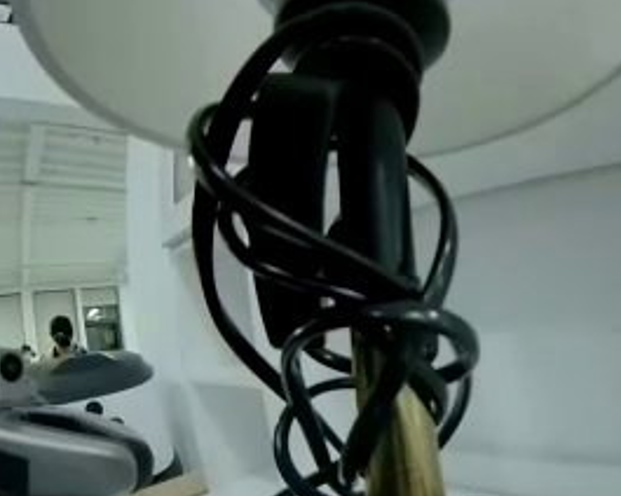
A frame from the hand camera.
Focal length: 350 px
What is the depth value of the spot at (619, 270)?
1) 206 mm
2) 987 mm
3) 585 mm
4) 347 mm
4) 347 mm
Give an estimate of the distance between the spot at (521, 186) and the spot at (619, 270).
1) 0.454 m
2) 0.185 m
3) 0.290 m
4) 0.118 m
2) 0.185 m
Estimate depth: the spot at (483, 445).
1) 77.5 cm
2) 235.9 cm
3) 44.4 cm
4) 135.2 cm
3) 44.4 cm
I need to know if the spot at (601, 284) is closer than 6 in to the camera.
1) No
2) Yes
1) No
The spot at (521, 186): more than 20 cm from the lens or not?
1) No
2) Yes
2) Yes
